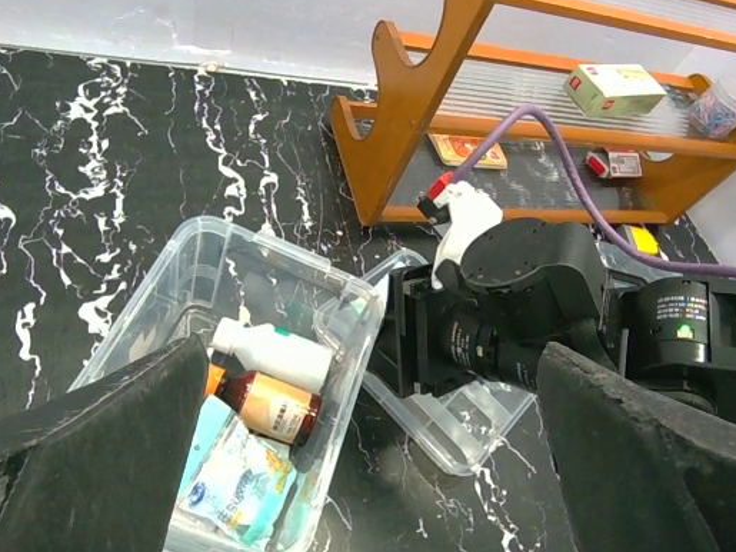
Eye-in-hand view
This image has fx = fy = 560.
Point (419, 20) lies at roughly 75.4 cm from the camera.
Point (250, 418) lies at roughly 43.8 cm from the camera.
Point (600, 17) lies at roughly 45.3 cm from the camera.
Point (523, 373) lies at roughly 33.9 cm from the camera.
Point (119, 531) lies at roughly 10.2 cm from the camera.
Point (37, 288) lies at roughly 47.9 cm from the camera.
